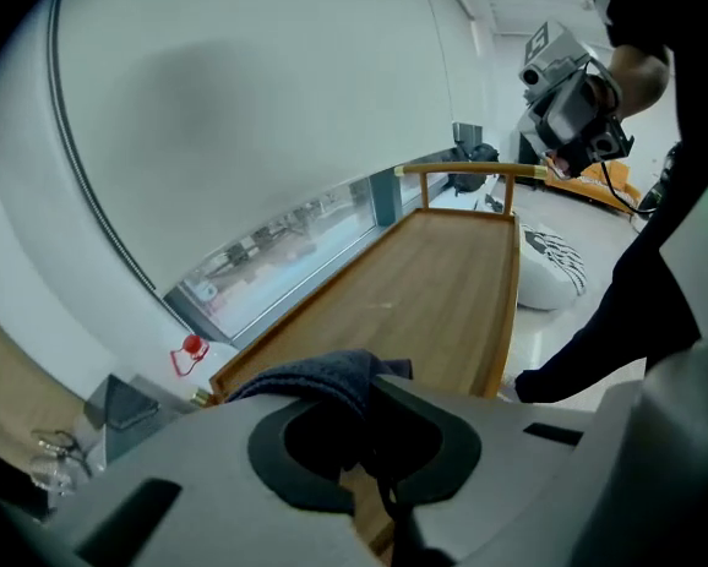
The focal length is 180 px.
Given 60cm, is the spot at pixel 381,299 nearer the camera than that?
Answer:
Yes.
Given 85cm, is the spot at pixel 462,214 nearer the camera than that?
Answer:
Yes.
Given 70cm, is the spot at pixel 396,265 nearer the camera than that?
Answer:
Yes.
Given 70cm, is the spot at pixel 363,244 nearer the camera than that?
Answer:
No.
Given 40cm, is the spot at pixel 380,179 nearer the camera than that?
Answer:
No.
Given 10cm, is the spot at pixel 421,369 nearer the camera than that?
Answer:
No.
